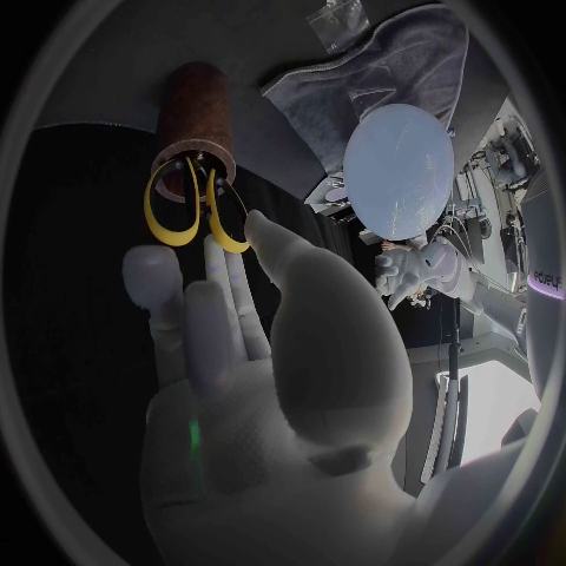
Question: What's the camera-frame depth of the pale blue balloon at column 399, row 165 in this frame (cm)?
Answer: The distance from the camera to the pale blue balloon at column 399, row 165 is 14.4 centimetres.

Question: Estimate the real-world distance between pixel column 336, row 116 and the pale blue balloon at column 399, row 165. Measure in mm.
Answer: A straight line from pixel column 336, row 116 to the pale blue balloon at column 399, row 165 would be 137 millimetres long.

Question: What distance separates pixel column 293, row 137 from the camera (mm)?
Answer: Along the camera's viewing axis, pixel column 293, row 137 is 250 millimetres out.

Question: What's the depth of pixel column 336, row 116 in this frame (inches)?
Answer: Pixel column 336, row 116 sits 8.1 inches from the camera.

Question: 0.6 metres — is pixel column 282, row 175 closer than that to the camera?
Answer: Yes.

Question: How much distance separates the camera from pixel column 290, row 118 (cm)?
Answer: Pixel column 290, row 118 lies at roughly 20.6 centimetres from the camera.

